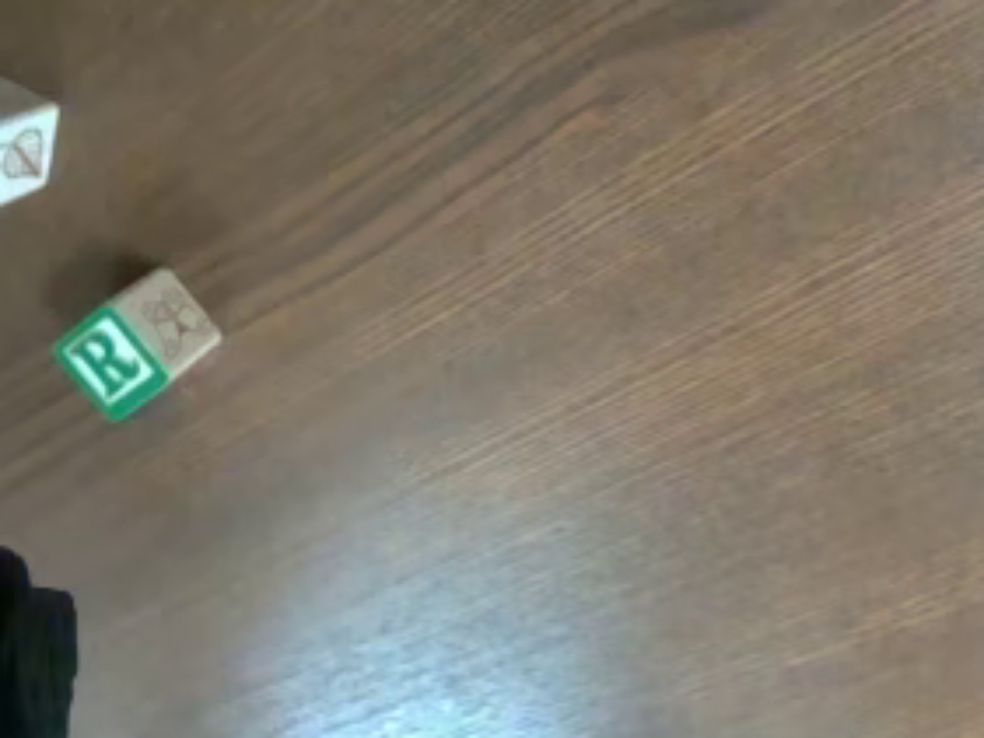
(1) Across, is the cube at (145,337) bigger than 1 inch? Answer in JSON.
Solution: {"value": true}
